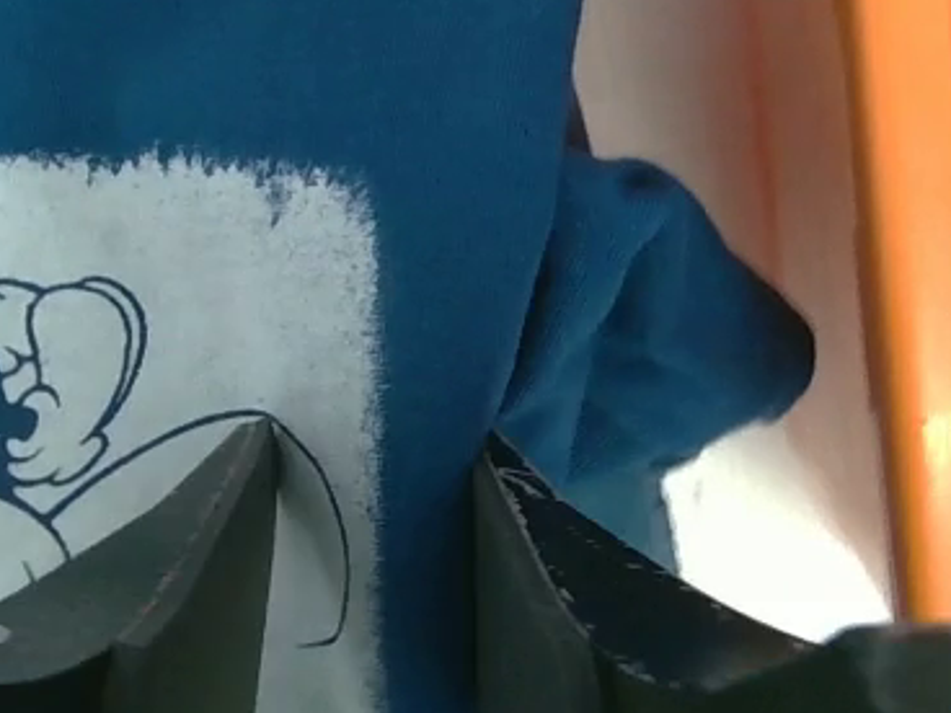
<question>Give a pixel on the dark navy-blue t-shirt, and its distance along the optical axis in inches. Format: JSON</question>
<answer>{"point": [114, 3], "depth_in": 6.0}</answer>
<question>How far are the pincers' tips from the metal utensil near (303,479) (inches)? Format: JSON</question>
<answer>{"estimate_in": null}</answer>
